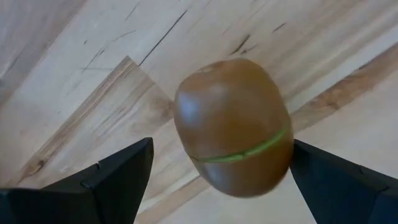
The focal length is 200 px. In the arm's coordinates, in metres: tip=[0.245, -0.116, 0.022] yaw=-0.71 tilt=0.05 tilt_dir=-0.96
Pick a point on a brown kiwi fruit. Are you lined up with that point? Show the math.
Brown kiwi fruit: at (233, 127)
Spot straight below the gripper: (218, 149)
Error right in the picture ~ 0.003 m
Error up in the picture ~ 0.022 m
Picture right, in the arm's axes = (cos(yaw), sin(yaw)) = (cos(-0.71), sin(-0.71)) = (0.758, -0.652)
Picture up, in the arm's axes = (-sin(yaw), cos(yaw)) = (0.652, 0.758)
Move = error right * picture right + error up * picture up = 0.003 * (0.758, -0.652) + 0.022 * (0.652, 0.758) = (0.017, 0.015) m
Target = tip + move = (0.245, -0.116) + (0.017, 0.015) = (0.262, -0.101) m
Length of the move = sqrt(0.017**2 + 0.015**2) = 0.023 m
Lined up (within 0.02 m)? 0.023 >= 0.02, so no
